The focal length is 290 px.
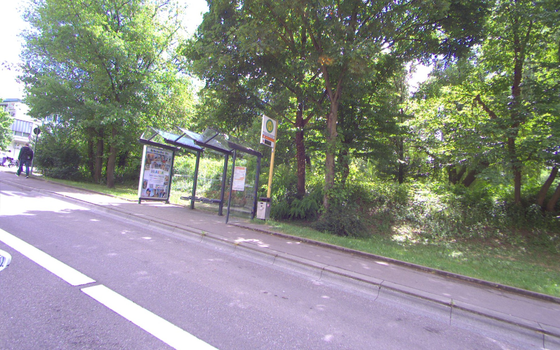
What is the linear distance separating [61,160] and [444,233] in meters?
21.6

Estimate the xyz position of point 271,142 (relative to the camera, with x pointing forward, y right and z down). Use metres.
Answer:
(9.77, -0.35, -1.33)

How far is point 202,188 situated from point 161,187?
17.1ft

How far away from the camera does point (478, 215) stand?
1119 centimetres

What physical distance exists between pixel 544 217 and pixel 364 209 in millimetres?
6262

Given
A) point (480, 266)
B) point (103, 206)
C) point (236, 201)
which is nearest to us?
point (480, 266)

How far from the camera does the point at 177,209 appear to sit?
10.9m

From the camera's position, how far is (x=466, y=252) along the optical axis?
29.4ft

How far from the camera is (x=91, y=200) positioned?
33.3ft

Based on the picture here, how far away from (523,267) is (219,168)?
636 inches

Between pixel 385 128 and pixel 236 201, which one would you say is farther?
pixel 236 201

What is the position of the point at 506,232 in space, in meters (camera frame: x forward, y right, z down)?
(10.14, 7.95, 1.68)

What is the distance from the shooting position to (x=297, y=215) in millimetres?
12004

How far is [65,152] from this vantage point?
1812 centimetres

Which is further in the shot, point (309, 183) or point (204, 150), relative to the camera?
point (309, 183)

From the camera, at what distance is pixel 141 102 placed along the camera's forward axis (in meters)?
15.4

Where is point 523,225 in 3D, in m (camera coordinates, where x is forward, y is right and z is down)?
(10.41, 8.75, 1.49)

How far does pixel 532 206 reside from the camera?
36.1ft

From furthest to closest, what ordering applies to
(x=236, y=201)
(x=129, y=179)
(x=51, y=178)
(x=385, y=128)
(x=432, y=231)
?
(x=129, y=179), (x=51, y=178), (x=236, y=201), (x=385, y=128), (x=432, y=231)

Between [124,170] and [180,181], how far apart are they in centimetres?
804

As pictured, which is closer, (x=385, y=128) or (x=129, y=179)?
(x=385, y=128)

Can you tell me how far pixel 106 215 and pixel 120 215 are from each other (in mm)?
476

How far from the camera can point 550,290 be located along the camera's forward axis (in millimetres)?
5400
